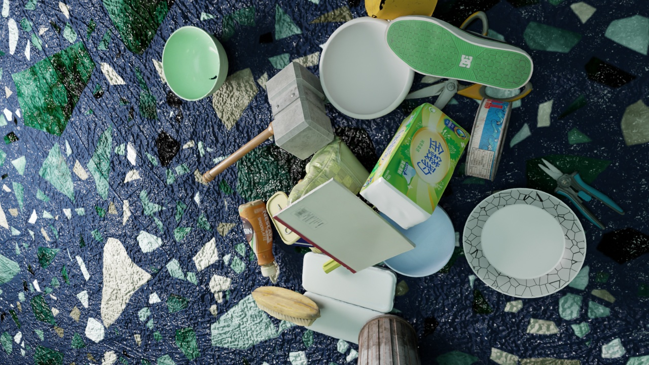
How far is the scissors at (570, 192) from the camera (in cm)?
76.1
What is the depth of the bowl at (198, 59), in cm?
99.1
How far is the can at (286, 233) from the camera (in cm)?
93.3
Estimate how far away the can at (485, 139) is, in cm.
75.3
